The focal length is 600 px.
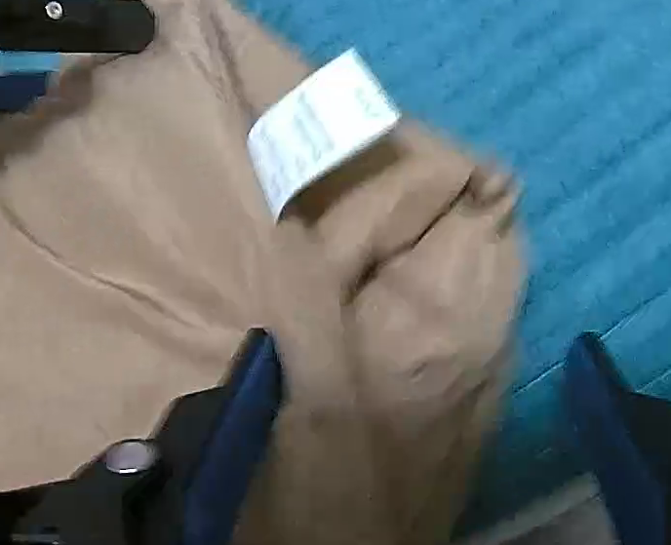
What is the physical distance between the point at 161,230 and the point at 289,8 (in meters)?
0.128

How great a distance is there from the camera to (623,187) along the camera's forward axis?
0.158m

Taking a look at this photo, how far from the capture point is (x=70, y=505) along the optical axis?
7.7 cm

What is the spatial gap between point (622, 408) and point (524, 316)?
7.3cm

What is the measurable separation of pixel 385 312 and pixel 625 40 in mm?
115

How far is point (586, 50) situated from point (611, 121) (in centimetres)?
2.9

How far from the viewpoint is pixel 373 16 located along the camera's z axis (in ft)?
0.758

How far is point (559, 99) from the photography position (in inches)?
6.92

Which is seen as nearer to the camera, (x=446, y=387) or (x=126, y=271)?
(x=446, y=387)

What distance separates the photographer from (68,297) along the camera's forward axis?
0.228 metres

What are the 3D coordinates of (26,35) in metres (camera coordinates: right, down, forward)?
(-0.134, -0.094, 0.219)

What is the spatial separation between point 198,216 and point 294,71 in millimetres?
64

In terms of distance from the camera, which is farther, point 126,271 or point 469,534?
point 126,271

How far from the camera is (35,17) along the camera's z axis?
0.214 metres

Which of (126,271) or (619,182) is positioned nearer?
(619,182)

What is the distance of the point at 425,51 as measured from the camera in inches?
8.28

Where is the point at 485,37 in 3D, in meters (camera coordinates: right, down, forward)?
(0.052, -0.083, 0.198)

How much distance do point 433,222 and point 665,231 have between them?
67 mm

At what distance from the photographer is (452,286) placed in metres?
0.165

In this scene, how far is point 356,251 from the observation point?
0.171 meters

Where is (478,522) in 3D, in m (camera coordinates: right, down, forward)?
(0.037, 0.071, 0.156)
